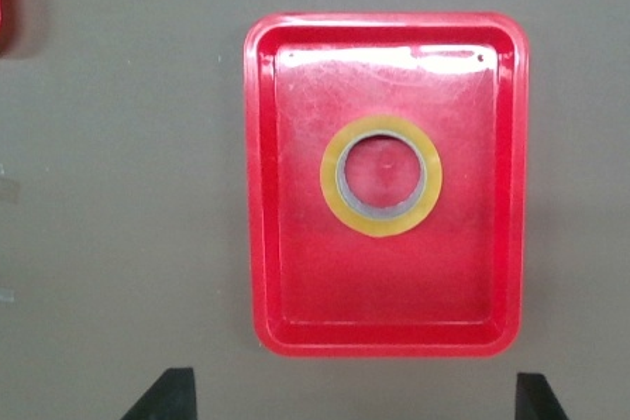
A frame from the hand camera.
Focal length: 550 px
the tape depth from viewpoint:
21.6 in
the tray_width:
10.4 in
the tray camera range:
19.8 in
